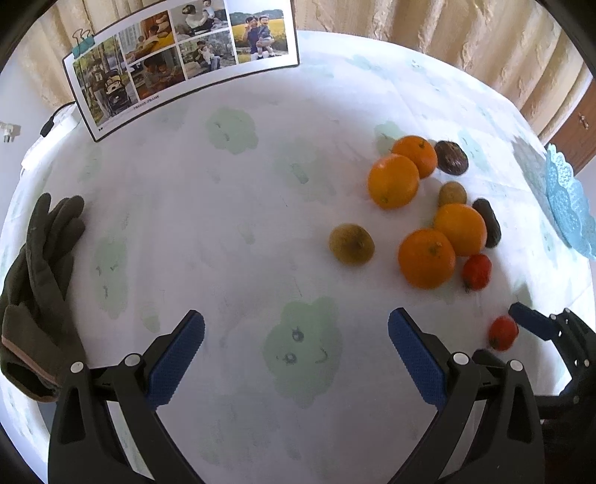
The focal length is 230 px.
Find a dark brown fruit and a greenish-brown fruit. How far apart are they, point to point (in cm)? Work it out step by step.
Dark brown fruit: pixel (452, 157), depth ≈ 16.4 cm
Greenish-brown fruit: pixel (350, 242), depth ≈ 12.7 cm
Gap across the image ≈ 13.9 cm
Depth gap = 16.4 - 12.7 = 3.7 cm
Distance = √(gap across the image² + depth gap²) = √(13.9² + 3.7²) = 14.4 cm
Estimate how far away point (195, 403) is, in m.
0.11
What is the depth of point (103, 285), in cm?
13.1
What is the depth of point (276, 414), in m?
0.11
